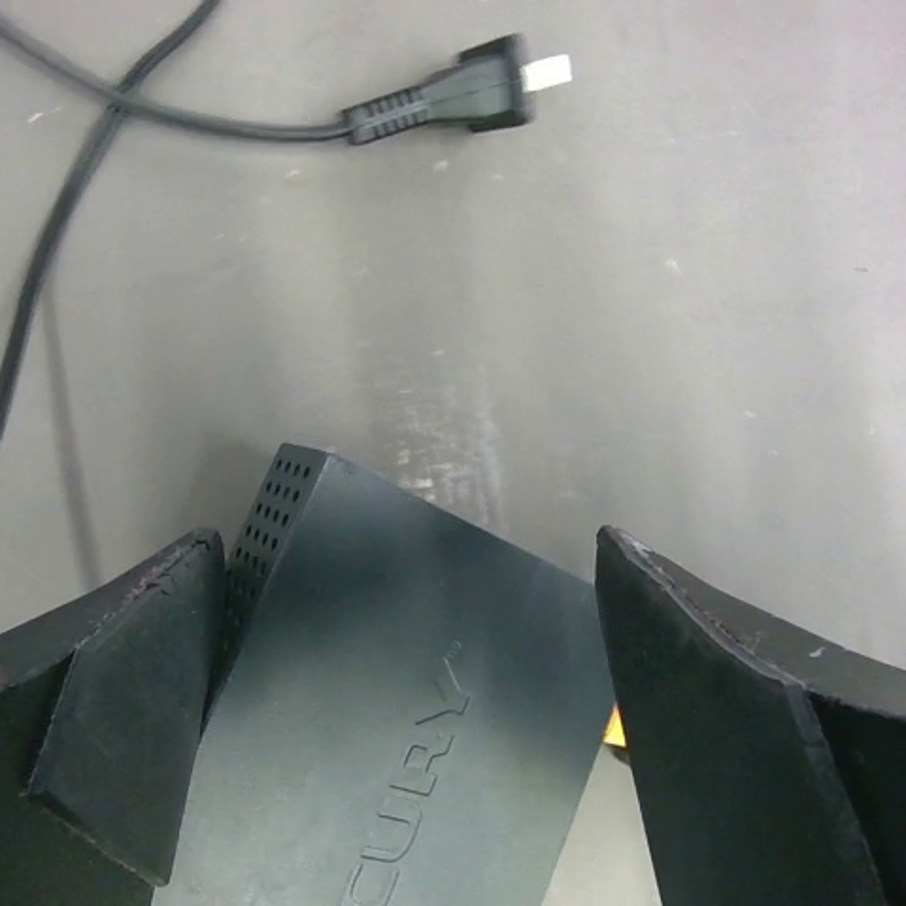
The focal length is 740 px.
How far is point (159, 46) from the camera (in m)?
0.17
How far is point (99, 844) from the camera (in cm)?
8.9
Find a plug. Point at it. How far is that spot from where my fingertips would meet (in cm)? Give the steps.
Where the fingertips would meet: at (412, 549), depth ≈ 14.9 cm
Plug: at (484, 93), depth ≈ 17.1 cm
Ahead = object depth - fingertip depth = 17.1 - 14.9 = 2.2 cm
Right of the fingertips ≈ 1.7 cm
Down from the fingertips ≈ -10.3 cm
Total distance = sqrt(ahead^2 + right^2 + down^2) = sqrt(2.2^2 + 1.7^2 + (-10.3)^2) = 10.7 cm
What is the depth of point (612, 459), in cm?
21.3
